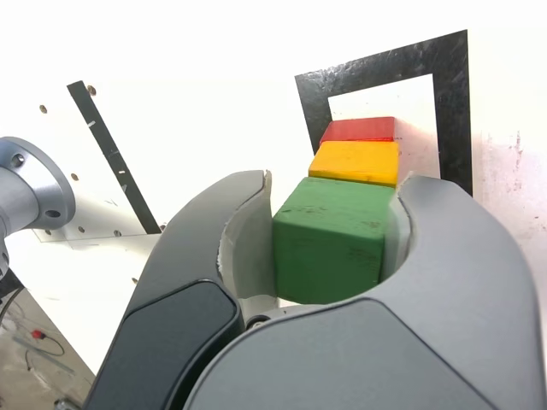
[request] What's the z-distance of the red cube near (359, 130) from the camera in mm?
[reply] 196 mm.
[request] Is the yellow cube near (355, 163) or the green cube near (329, 240) the nearer one?
[reply] The green cube.
[request] Measure the red cube near (359, 130) to the yellow cube near (355, 163), straight line. Give it in mm.
[reply] 48 mm.
[request] Estimate how far from the lens pixel (48, 349) is. Give it in mm.
[reply] 2401 mm.
[request] I need to know which is nearer the camera, pixel (303, 147) or pixel (26, 383).
[reply] Pixel (303, 147).
[request] How far is pixel (191, 63) from where the picture was taken in mm?
[reply] 231 mm.
[request] Give an estimate of the distance between pixel (303, 147) and the green cube near (329, 240). Give it in mm.
[reply] 136 mm.
